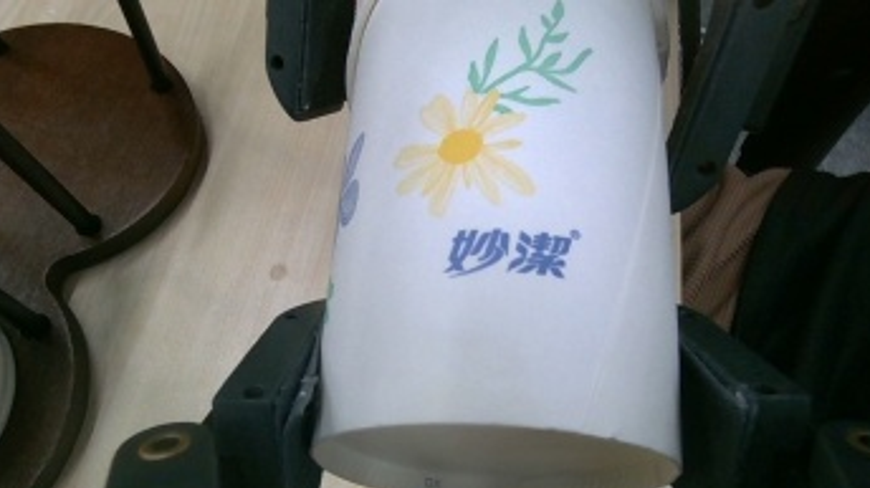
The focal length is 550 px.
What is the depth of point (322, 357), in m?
0.077
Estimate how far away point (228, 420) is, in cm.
6.7
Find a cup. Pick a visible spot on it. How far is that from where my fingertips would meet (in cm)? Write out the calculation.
Where the fingertips would meet: at (480, 340), depth ≈ 11.4 cm
Cup: at (491, 254), depth ≈ 6.2 cm
Forward = object depth - fingertip depth = 6.2 - 11.4 = -5.2 cm
Right of the fingertips ≈ -0.3 cm
Down from the fingertips ≈ -1.3 cm
Straight-line distance = √(forward² + right² + down²) = √((-5.2)² + (-0.3)² + (-1.3)²) = 5.4 cm
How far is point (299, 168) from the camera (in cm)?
21.6
